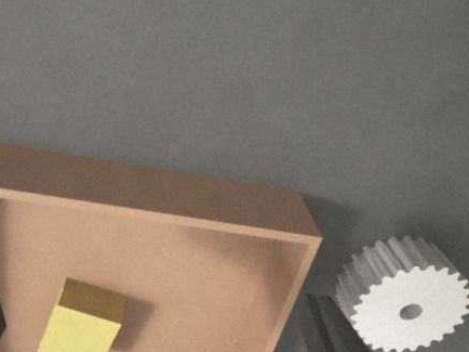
Query: Which way should you move, and how far in each direction, so you point directly at the block?
Result: Left 3.7 cm, down 5.9 cm
Query: What left-right shift would put the TCP in line with the gear?
Result: Right 10.1 cm
Query: How much lateral travel brings the tool tip in line with the point at (x=318, y=63)?
Result: Right 5.8 cm
Query: how far ahead of the gripper tips is the gear along its axis
Result: Approx. 5.3 cm
Query: Wrist camera view: which way, up or down, to aim the gripper at the point at (x=318, y=63)?
Result: Up
Query: Need to align with the point at (x=71, y=193): what's my horizontal and vertical correction?
Result: Left 3.0 cm, up 1.6 cm
Query: By how much should the gripper move forward to bring its tips level with the block?
Result: Approx. 5.1 cm
Query: Ignoring left-right and up-down, how far ahead of the fingers along the approach axis is the tray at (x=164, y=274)?
Result: Approx. 7.0 cm
